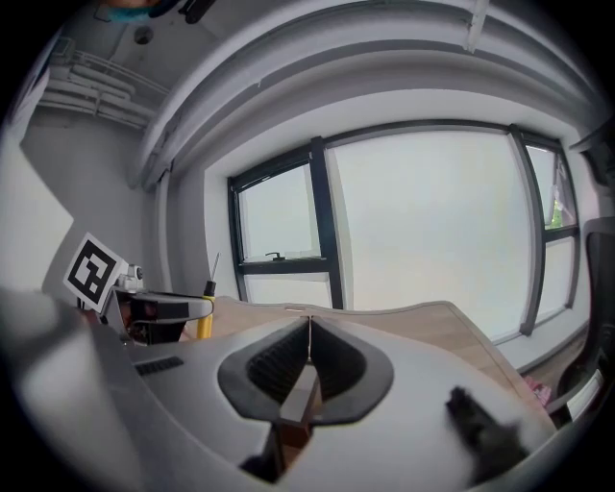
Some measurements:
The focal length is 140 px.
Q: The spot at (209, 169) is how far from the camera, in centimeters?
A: Estimated at 103 cm.
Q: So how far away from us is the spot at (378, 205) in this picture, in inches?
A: The camera is 35 in from the spot at (378, 205).
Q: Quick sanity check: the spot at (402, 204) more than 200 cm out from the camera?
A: No.
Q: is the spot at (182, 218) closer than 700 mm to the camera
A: No.
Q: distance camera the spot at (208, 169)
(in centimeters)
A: I'd estimate 103 cm.
